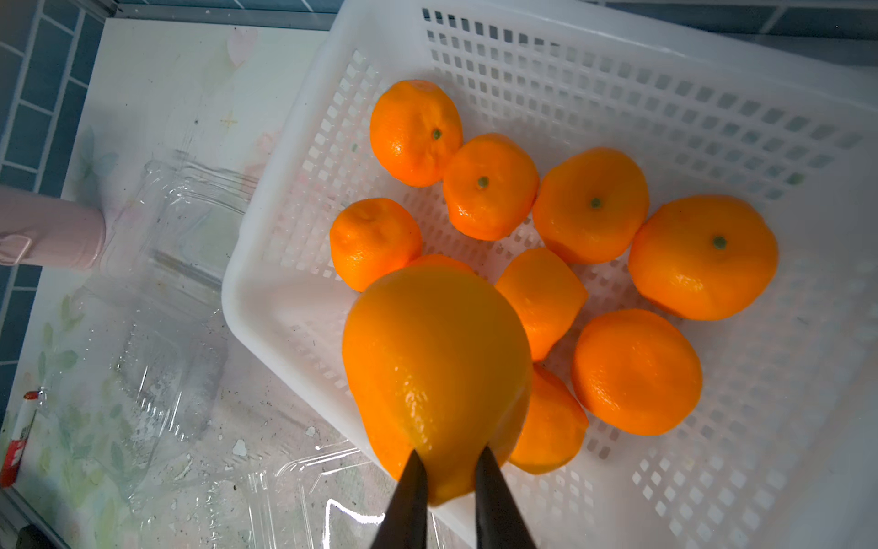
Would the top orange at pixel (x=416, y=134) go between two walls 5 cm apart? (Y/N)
N.
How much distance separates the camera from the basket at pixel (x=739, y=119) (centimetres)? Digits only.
16.8
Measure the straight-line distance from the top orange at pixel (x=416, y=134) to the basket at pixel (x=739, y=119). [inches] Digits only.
7.7
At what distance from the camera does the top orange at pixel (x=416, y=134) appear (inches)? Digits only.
9.3
